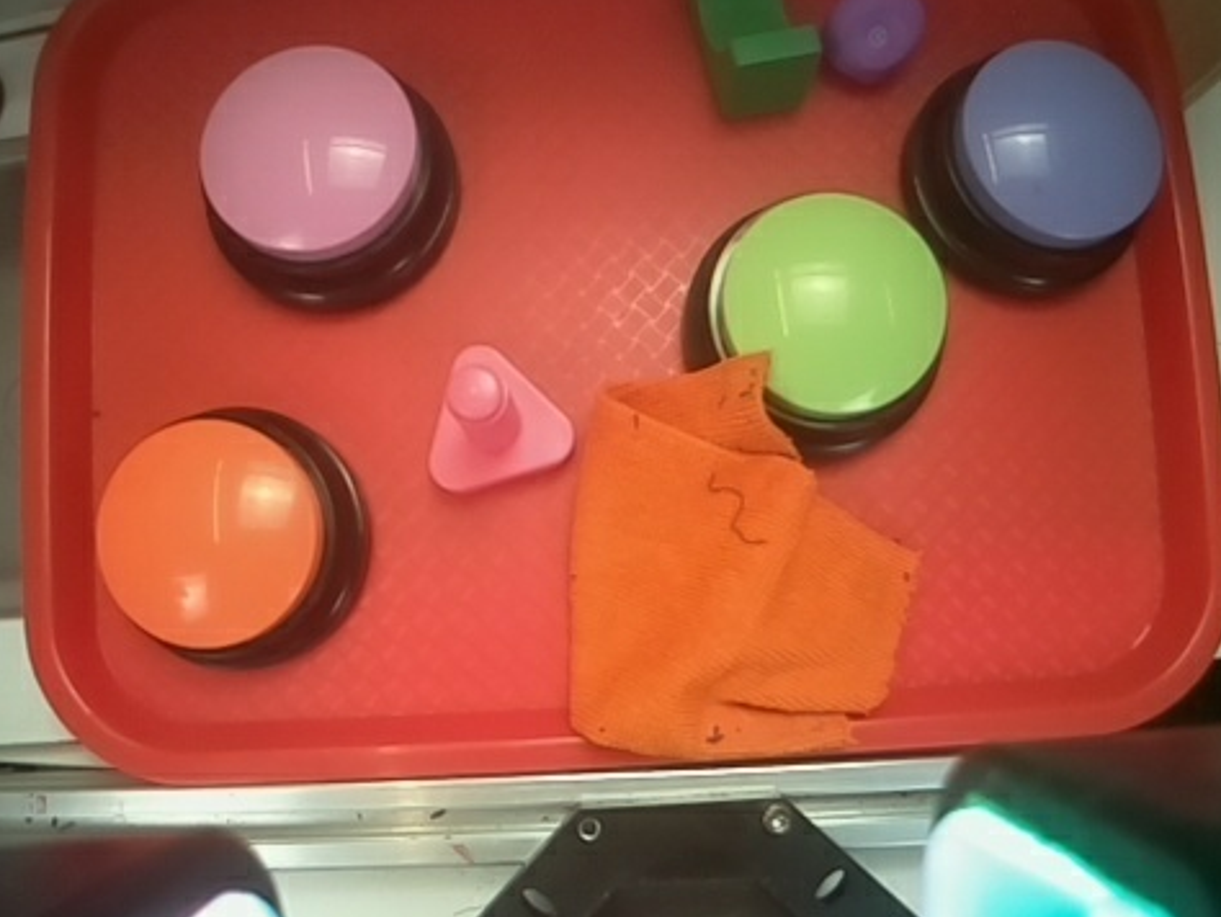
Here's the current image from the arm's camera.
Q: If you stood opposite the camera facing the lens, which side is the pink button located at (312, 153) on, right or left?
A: right
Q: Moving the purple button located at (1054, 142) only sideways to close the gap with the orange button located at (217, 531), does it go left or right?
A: left
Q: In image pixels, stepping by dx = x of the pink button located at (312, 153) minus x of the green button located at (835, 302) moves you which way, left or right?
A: left
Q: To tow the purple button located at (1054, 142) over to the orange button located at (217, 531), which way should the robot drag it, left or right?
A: left
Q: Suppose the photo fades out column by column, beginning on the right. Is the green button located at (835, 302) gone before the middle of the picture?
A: yes
